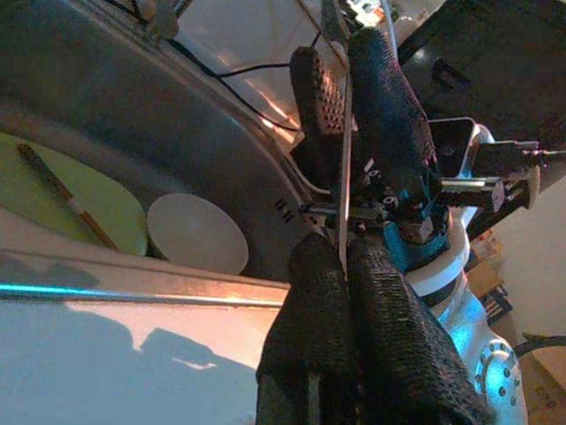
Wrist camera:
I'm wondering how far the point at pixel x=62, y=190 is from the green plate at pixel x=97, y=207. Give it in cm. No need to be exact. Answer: 4
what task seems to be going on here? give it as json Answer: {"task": "handling dishes at a sink", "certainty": "likely, but the exact step isn't clear"}
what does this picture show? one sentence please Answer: a robot gripper with dark textured fingers is next to a metal sink that has a few dishes in it, with part of another robot arm in view.
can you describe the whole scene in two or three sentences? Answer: the view is tilted and looks past dark, textured gripper fingers toward a metal sink. inside the sink there's a green plate with a thin brownish stick-like item on it, and a round white dish beside it. on the right is a white and metallic robot arm with another dark gripper, and there's some clutter in the background.
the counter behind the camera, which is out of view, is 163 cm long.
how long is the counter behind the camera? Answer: it's 163 cm long.
